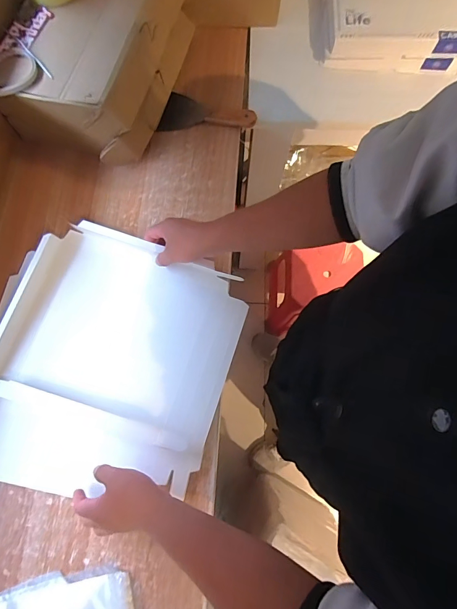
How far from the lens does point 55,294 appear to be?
53.8 centimetres

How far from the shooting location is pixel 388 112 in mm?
697

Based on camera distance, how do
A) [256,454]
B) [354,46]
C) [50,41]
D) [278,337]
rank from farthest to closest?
[278,337] > [256,454] > [354,46] > [50,41]

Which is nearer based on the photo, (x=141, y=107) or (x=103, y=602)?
(x=103, y=602)

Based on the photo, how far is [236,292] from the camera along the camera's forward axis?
137.5 cm

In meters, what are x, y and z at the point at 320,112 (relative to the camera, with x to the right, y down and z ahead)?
(0.178, -0.377, 0.688)

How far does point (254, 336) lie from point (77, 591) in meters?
0.962

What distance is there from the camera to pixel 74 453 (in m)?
0.468

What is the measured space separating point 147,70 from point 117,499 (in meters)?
0.630

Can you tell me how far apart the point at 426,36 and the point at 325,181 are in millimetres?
486

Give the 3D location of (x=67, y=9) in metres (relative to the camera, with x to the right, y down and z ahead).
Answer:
(-0.264, -0.480, 0.545)

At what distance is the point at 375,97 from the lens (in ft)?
2.274

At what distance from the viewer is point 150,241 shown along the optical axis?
0.528m

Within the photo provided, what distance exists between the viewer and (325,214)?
401 mm

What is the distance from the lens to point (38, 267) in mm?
531

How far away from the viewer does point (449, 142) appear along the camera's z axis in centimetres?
25.3

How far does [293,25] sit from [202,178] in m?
0.379

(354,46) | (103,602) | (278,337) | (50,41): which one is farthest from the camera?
(278,337)

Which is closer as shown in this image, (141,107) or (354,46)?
(141,107)

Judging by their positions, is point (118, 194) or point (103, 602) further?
point (118, 194)

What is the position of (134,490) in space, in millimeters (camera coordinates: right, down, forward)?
(-109, 213, 393)

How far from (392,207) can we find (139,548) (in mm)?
510

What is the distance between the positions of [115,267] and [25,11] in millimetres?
426
